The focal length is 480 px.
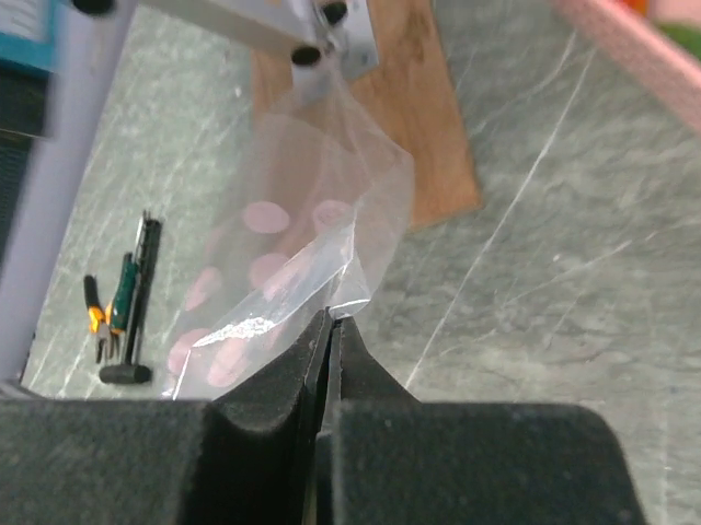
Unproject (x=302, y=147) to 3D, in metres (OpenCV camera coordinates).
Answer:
(-0.048, -0.117, 0.483)

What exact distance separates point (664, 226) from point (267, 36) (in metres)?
0.346

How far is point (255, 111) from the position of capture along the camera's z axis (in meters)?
0.539

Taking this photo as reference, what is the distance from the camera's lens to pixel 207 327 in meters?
0.508

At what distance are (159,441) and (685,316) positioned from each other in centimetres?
33.2

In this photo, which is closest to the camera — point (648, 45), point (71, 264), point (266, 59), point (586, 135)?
point (648, 45)

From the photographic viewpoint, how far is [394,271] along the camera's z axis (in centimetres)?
40.1

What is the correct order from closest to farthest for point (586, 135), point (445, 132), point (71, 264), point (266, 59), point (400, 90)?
point (586, 135)
point (445, 132)
point (400, 90)
point (266, 59)
point (71, 264)

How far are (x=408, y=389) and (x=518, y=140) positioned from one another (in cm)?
21.3

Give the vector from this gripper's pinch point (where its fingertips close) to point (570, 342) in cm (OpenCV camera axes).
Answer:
(15.2, 3.6, 16.6)

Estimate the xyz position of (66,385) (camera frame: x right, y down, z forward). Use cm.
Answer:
(-38.2, 16.5, 63.4)

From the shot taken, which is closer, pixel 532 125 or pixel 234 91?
pixel 532 125

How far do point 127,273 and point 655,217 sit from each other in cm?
55.1

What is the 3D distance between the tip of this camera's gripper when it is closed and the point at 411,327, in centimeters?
23.9

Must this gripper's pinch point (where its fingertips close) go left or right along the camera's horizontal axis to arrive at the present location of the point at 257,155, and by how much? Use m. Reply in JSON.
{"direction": "left", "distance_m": 0.097}

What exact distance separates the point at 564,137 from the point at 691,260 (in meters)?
0.122

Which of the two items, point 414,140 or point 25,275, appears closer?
point 414,140

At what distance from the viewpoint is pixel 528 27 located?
0.389 m

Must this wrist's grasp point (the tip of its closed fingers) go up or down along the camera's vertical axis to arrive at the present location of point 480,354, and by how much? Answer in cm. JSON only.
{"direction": "down", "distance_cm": 4.9}

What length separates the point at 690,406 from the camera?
0.272m

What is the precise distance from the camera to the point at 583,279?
320mm

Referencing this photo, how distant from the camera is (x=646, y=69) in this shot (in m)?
0.290

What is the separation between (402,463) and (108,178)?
2.565 feet

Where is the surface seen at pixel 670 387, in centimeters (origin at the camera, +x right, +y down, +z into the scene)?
(19.0, 7.4, 27.9)

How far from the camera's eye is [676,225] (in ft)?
0.977

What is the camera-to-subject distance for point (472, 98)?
0.401 m

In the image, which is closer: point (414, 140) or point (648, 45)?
point (648, 45)
